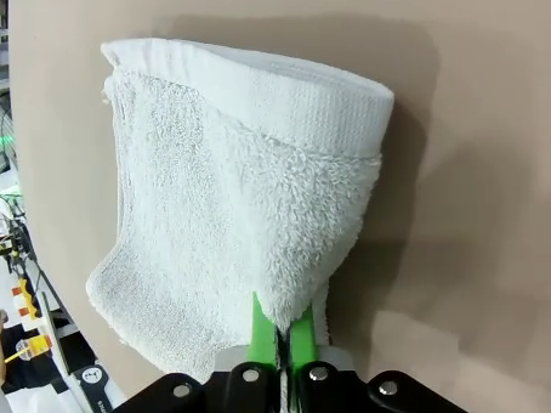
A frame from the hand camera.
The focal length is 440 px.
* **true distance the point at (419,105) to the point at (21,80):** 604 millimeters
* **direct distance the point at (509,248)–the point at (171,1):** 194 millimeters
* **Euclidean distance the point at (430,160) to the point at (283,334):** 69 millimeters
* **depth at the point at (171,1):** 207 millimeters
* **the point at (160,401) depth from viewpoint:** 93 millimeters
* **lens-to-point at (430,160) distance:** 125 millimeters
